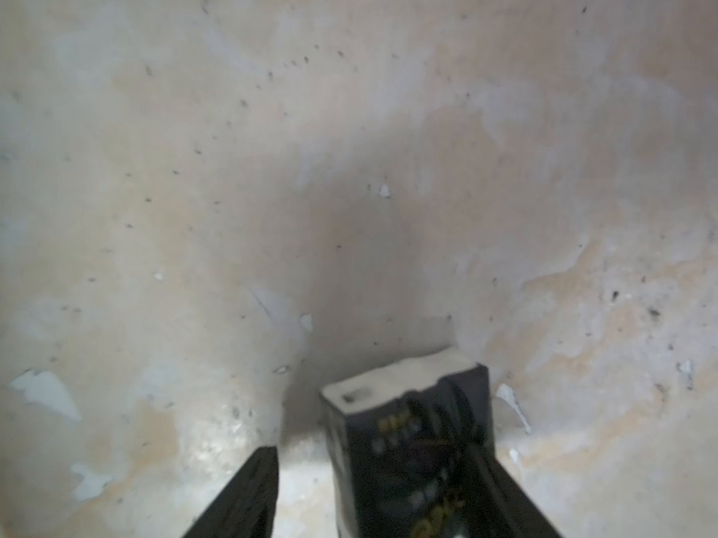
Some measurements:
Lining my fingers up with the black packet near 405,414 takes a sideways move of 12 millimetres to the right.
